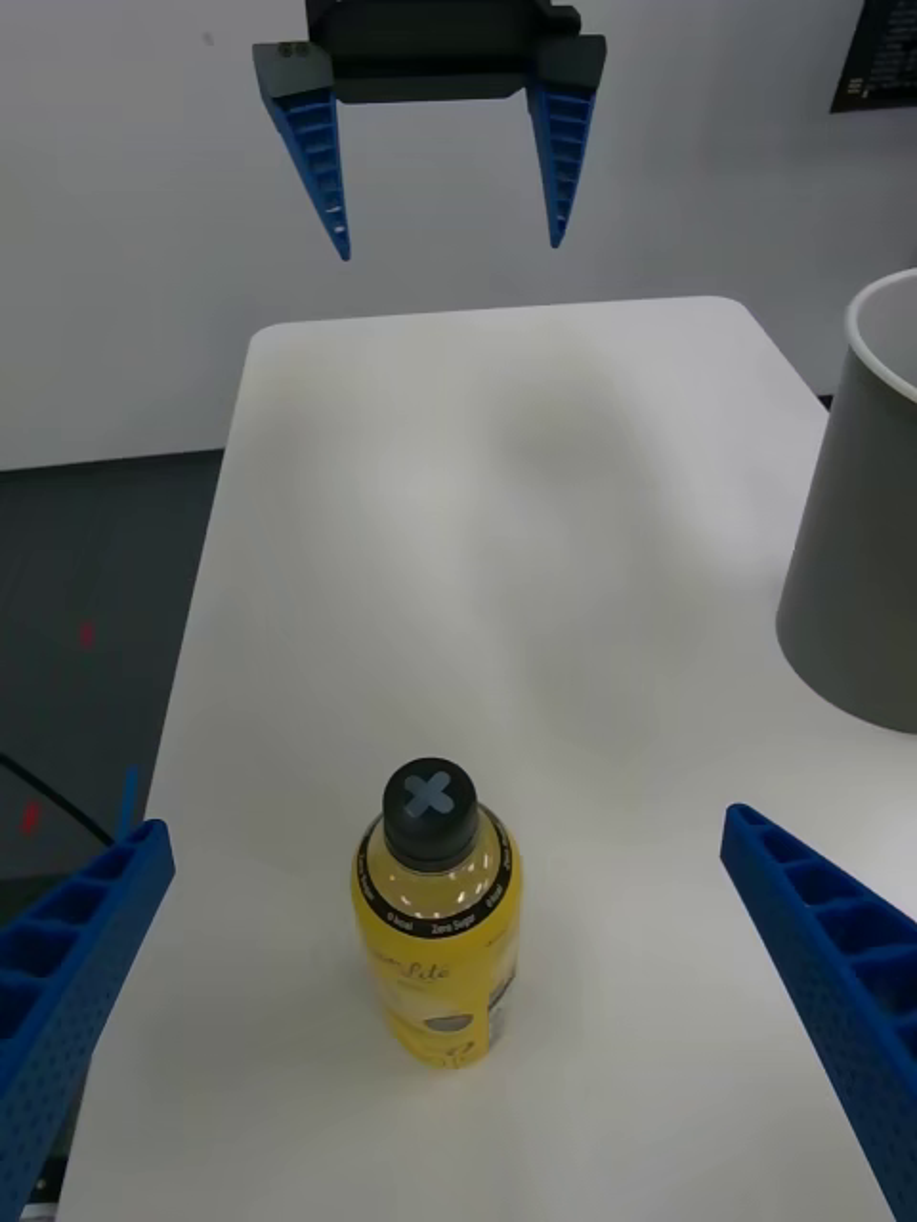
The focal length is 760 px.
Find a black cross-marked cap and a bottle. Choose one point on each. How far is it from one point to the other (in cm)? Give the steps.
Black cross-marked cap: pixel (428, 816), depth ≈ 22.9 cm
Bottle: pixel (438, 892), depth ≈ 24.6 cm
Offset across the image ≈ 3.0 cm
Depth offset = 24.6 − 22.9 = 1.7 cm
Straight-line distance = √(offset across the image² + depth offset²) = √(3.0² + 1.7²) = 3.4 cm
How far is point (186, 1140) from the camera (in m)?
0.34
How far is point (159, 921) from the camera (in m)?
0.41
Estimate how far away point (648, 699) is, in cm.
51.3
